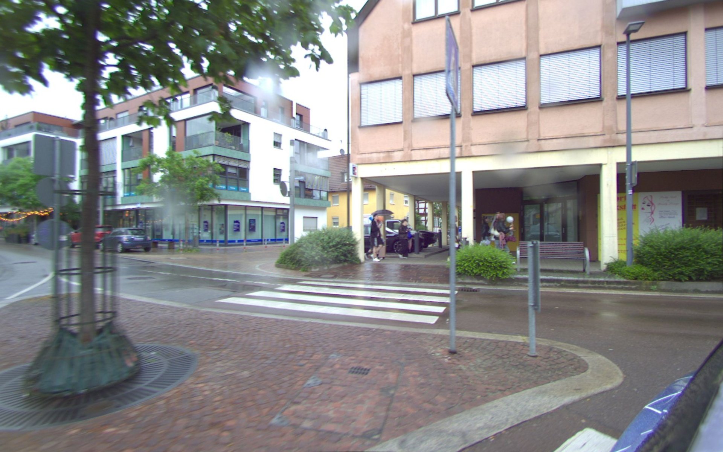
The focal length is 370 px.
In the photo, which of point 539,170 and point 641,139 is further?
point 539,170

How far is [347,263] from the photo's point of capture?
13.1 metres

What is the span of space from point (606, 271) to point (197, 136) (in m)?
25.8

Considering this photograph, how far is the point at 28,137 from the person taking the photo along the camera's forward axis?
34248 millimetres

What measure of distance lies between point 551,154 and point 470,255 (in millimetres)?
4330

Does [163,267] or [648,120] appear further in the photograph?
[163,267]

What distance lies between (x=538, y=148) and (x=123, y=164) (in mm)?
32847

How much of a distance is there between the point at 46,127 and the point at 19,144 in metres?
3.45

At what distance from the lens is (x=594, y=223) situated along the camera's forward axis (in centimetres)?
1318

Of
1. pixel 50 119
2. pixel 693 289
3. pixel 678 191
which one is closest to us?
pixel 693 289

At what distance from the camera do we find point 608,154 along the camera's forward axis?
10761mm

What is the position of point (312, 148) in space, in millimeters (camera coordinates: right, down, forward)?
(-4493, -7164, 37941)

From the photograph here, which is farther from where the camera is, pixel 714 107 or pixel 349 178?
pixel 349 178

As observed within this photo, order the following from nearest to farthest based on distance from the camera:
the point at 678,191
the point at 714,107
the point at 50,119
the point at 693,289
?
1. the point at 693,289
2. the point at 714,107
3. the point at 678,191
4. the point at 50,119

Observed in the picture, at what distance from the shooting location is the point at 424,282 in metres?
10.0

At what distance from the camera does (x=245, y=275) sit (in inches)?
458

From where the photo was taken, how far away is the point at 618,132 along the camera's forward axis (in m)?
10.6

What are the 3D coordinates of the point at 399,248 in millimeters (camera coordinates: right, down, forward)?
(1742, 1045, 15137)

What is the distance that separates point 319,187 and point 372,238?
22739 millimetres

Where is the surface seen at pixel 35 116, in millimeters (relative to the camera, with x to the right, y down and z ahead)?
(-32823, -10296, 38157)

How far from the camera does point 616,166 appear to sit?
421 inches

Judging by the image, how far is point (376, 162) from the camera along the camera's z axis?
1346 cm

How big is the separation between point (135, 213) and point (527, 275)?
1351 inches
